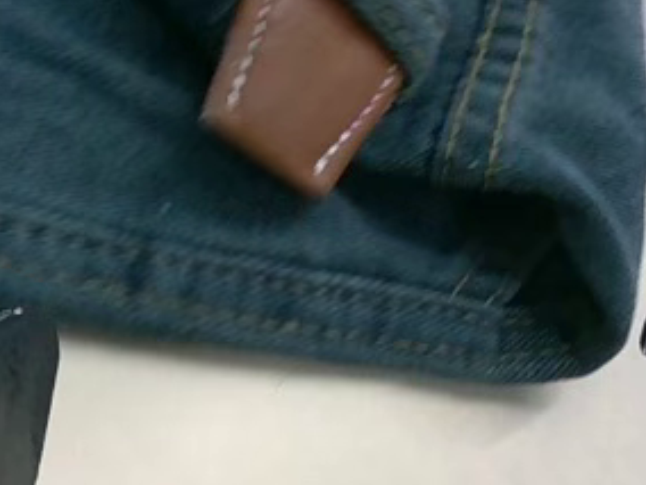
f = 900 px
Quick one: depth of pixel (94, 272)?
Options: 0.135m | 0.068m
0.135m
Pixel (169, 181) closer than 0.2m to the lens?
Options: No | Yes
Yes
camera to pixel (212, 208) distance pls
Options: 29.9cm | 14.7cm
14.7cm
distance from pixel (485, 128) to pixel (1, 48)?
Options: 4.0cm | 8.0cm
8.0cm
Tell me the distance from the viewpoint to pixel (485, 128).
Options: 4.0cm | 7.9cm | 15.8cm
15.8cm
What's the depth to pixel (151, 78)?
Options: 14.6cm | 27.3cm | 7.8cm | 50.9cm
14.6cm
